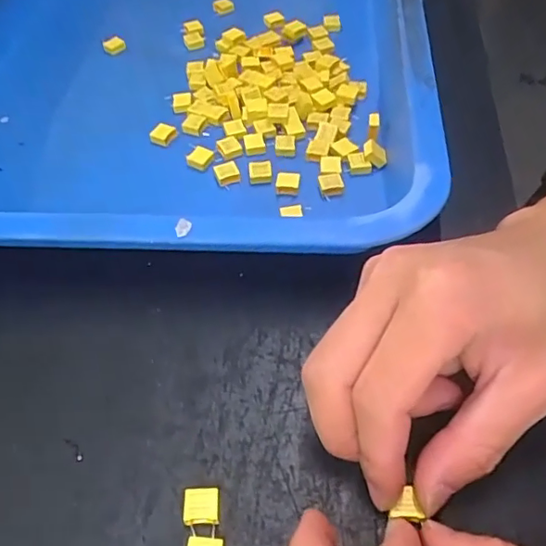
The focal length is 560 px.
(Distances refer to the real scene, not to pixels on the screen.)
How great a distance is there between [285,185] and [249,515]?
182 millimetres

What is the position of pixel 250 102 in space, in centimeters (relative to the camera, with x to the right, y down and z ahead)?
(-1.5, -10.7, 35.8)

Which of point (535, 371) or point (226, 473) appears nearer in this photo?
point (535, 371)

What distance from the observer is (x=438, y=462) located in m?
0.20

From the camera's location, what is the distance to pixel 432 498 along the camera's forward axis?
202 millimetres

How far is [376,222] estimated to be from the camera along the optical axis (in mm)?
258

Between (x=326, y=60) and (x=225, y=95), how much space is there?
0.08m

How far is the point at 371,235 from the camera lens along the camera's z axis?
0.25 meters

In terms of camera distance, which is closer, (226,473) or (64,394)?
(226,473)

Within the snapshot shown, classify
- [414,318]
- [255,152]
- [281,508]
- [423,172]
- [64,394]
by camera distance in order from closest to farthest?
[414,318], [281,508], [64,394], [423,172], [255,152]

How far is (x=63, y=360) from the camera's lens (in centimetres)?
25.9

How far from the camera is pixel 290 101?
1.209ft

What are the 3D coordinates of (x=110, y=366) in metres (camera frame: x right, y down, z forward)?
(-0.076, 0.044, 0.258)

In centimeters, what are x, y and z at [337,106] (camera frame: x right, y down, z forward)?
(4.1, -10.5, 36.3)

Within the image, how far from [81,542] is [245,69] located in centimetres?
31.0

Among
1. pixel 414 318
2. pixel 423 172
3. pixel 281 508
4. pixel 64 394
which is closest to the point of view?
pixel 414 318

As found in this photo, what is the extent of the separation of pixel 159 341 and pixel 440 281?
139 mm

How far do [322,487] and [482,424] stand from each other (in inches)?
2.58

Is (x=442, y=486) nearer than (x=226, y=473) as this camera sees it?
Yes

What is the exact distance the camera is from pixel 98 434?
0.23m

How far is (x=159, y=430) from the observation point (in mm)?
237

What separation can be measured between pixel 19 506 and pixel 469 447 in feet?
0.58

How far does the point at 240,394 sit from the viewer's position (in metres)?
0.25
